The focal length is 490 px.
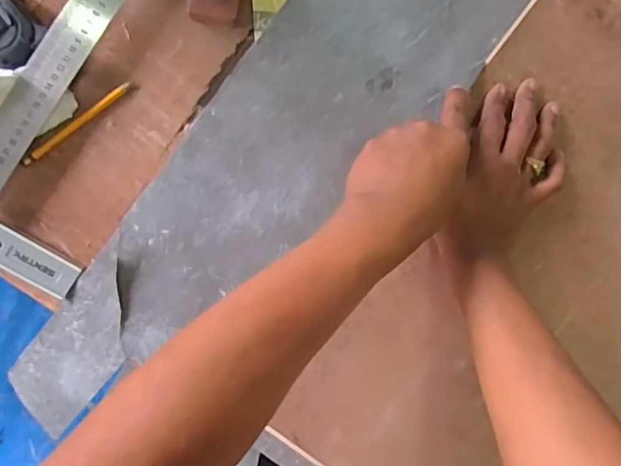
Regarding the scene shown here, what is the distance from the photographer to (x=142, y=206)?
0.467 metres

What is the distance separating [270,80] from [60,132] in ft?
0.673

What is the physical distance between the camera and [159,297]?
484 millimetres

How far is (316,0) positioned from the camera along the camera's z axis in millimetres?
451

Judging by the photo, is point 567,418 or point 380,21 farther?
point 380,21

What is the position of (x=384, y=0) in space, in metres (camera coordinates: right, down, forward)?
(0.070, -0.222, 0.464)

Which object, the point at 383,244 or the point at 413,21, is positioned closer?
the point at 383,244

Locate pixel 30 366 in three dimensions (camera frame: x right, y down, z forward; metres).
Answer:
(-0.287, 0.136, 0.499)

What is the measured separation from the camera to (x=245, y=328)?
0.932 feet

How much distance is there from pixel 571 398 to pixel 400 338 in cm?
18.5

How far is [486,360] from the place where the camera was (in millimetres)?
370

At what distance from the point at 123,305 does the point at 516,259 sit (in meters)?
0.384

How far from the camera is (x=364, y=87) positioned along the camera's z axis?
1.562ft

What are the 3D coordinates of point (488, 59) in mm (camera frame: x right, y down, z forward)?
(171, -167, 470)

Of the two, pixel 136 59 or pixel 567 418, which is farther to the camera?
pixel 136 59

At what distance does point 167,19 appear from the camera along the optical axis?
0.465 m

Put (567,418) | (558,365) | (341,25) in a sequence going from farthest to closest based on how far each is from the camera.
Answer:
(341,25), (558,365), (567,418)

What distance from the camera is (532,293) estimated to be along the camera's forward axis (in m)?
0.483

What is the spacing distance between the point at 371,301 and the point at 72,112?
0.338 meters

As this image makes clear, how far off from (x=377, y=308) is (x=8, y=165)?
0.371 m

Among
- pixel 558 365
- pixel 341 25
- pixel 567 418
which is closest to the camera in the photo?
pixel 567 418

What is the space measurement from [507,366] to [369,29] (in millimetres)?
322

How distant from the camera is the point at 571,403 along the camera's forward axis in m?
0.316
